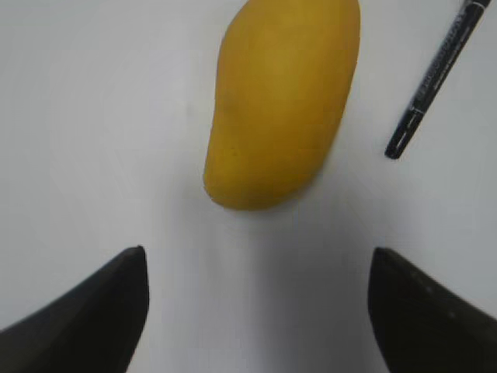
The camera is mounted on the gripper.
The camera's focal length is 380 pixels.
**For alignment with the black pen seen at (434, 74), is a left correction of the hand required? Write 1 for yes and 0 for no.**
0

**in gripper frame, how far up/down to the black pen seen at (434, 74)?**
up 4.8 cm

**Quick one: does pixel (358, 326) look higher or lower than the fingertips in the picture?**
lower

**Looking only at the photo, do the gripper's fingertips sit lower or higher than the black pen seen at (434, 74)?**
lower

